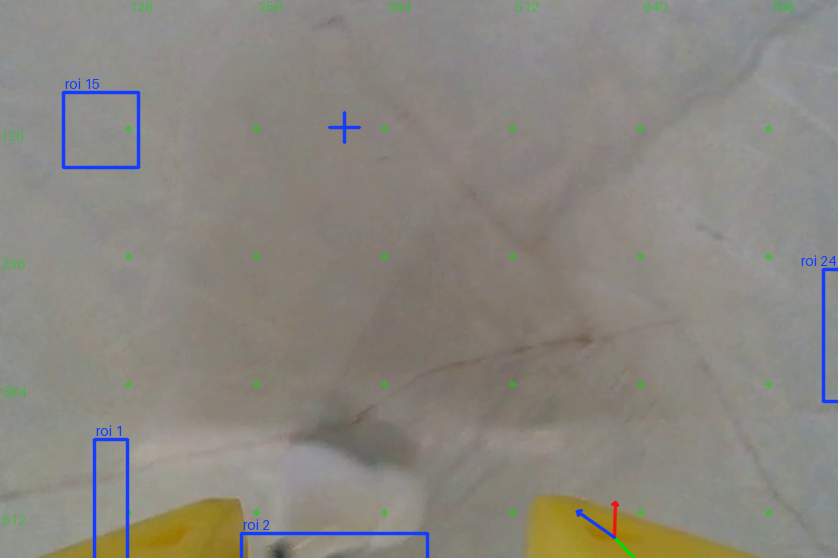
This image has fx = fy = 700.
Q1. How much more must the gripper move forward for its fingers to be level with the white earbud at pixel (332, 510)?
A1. 0.012 meters

